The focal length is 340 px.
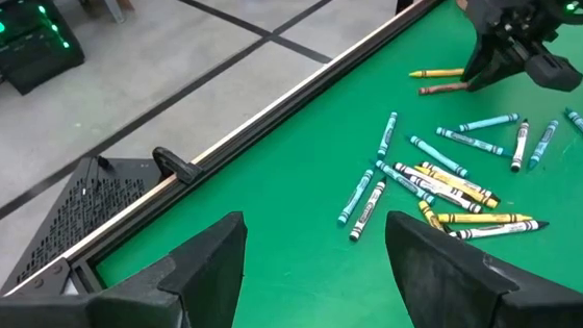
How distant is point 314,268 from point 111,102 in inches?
62.38

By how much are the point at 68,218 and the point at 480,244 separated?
27.89 inches

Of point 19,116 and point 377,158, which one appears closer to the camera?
point 377,158

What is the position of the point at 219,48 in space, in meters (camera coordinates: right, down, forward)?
(-0.387, -0.616, 1.798)

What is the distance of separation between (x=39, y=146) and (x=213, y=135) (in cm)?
78.7

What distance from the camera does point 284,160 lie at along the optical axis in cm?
41.8

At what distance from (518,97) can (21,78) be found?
81.74 inches

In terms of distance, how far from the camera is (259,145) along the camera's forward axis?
0.44 metres

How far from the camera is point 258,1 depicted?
2.09 metres

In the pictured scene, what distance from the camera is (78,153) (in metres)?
1.39

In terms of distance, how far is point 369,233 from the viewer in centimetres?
34.8

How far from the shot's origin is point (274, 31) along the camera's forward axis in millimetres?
1857

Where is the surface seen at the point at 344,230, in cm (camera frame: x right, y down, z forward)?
(5.5, 7.0, 35.2)

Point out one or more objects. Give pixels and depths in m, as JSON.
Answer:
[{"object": "crayons", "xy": [437, 177], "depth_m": 0.384}]

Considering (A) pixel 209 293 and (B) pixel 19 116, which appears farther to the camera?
(B) pixel 19 116

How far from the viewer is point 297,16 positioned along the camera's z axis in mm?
1944

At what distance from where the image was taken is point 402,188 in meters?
0.38

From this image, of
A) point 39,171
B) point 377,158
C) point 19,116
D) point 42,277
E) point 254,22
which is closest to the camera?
point 42,277
